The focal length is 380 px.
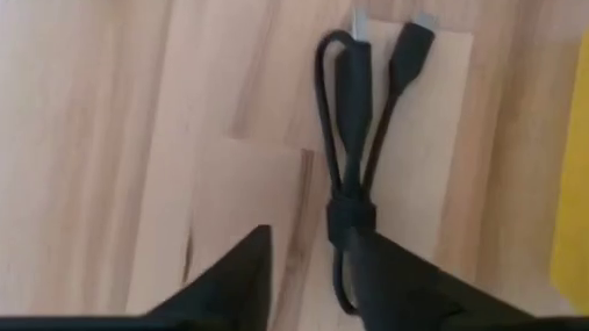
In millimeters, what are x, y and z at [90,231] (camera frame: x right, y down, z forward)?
(-82, 27, 146)

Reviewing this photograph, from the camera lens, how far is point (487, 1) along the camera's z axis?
138mm

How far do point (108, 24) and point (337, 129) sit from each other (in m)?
0.098

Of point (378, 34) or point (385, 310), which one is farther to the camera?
point (378, 34)

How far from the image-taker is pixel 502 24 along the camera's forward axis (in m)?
0.137

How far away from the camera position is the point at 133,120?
0.476 feet

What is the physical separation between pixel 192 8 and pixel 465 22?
101 millimetres

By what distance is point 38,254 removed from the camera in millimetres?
147

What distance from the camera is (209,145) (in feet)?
0.470

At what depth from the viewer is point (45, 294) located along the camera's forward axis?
147 millimetres

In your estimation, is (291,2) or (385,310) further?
(291,2)

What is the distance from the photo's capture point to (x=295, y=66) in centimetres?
14.2

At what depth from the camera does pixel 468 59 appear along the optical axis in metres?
0.138

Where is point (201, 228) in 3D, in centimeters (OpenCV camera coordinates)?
(-3.6, 2.4, 14.3)

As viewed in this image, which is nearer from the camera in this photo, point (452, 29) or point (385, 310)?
point (385, 310)

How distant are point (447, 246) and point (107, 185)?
0.132 meters

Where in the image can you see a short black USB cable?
(351, 141)

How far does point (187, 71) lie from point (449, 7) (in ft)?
0.324
